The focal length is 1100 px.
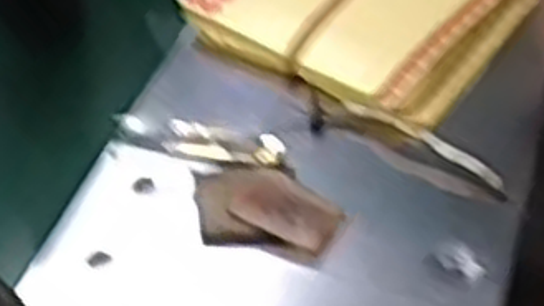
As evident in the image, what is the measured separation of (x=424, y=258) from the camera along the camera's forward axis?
2.007 ft

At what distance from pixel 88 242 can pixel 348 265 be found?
146 millimetres

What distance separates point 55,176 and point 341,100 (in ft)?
0.84

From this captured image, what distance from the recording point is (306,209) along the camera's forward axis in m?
0.62

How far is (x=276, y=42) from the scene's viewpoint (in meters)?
0.73

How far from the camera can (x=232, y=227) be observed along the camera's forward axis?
2.018ft

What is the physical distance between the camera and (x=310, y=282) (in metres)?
0.60

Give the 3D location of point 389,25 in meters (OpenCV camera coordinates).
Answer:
(0.078, -0.085, 0.733)

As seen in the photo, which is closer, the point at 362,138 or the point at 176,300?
the point at 176,300

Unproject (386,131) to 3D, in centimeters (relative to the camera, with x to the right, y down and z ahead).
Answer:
(7.0, -1.3, 68.2)

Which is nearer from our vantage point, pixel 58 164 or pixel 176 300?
pixel 176 300

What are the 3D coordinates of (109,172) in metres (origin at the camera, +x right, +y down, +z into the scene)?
(-0.097, 0.012, 0.660)

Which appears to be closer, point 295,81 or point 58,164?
point 295,81

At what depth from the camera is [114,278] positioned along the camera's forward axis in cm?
59.8

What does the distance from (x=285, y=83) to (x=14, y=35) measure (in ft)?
0.72

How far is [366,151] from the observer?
687 millimetres

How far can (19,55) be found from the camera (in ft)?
2.65

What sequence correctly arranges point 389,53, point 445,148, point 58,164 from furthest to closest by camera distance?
1. point 58,164
2. point 389,53
3. point 445,148

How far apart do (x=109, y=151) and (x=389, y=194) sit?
0.555 feet

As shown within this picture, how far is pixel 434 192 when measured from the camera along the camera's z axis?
26.11 inches

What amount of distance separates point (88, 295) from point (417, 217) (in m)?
0.19

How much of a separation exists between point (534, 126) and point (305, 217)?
0.73m

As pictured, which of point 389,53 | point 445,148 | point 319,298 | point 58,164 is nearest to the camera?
point 319,298
